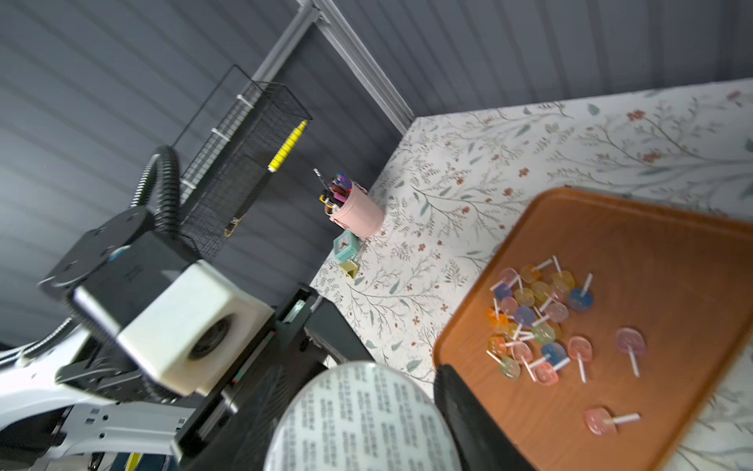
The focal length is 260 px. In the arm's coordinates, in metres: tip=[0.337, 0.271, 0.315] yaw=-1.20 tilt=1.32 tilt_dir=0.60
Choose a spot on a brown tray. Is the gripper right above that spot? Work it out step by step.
Brown tray: at (668, 260)
Going straight down, the gripper lands at: (366, 381)
Error right in the picture ≈ 0.161 m
Error up in the picture ≈ 0.140 m
Picture right, in the arm's axes = (cos(yaw), sin(yaw)) = (cos(-1.20), sin(-1.20)) = (0.362, -0.932)
Picture up, in the arm's axes = (-sin(yaw), cos(yaw)) = (0.932, 0.362)
Move = error right · picture right + error up · picture up = 0.161 · (0.362, -0.932) + 0.140 · (0.932, 0.362) = (0.189, -0.099) m
Goal = tip + move = (0.337, 0.271) + (0.189, -0.099) = (0.526, 0.172) m
Distance to move = √(0.189² + (-0.099)²) = 0.213 m
Lined up (within 0.02 m)? 0.213 ≥ 0.02, so no
